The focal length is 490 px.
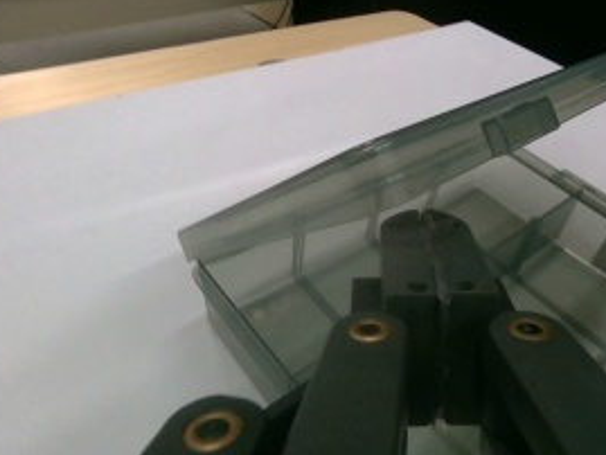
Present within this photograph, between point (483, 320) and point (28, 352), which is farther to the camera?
point (28, 352)

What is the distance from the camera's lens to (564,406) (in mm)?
53

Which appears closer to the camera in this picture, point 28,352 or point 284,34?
point 28,352

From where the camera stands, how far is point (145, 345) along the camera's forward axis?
8.36 inches

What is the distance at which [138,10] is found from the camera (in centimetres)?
151.8

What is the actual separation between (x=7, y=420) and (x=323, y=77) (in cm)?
31.6

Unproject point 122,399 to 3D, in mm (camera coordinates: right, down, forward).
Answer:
(-67, 65, 195)

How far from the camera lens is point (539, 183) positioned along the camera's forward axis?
267 mm

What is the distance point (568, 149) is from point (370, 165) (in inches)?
12.77

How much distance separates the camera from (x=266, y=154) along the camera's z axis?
0.32 metres

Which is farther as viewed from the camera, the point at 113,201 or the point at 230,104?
the point at 230,104

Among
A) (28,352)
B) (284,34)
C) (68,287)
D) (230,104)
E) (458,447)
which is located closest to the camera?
(458,447)

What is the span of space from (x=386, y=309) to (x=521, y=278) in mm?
202

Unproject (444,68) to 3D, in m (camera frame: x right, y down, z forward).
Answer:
(0.134, -0.150, 0.442)

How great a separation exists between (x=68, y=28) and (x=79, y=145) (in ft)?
4.37

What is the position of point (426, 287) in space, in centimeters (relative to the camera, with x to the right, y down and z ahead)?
(2.0, 1.0, 7.8)

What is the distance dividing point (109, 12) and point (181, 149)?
137.5 centimetres

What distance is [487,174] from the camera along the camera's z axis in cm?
29.6

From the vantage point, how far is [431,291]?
7.7 centimetres

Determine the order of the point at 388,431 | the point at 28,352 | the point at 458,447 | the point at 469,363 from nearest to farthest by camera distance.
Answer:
the point at 388,431 → the point at 469,363 → the point at 458,447 → the point at 28,352

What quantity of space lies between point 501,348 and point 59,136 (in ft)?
1.03

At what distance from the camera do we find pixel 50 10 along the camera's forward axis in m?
1.38

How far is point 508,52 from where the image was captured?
1.604 ft
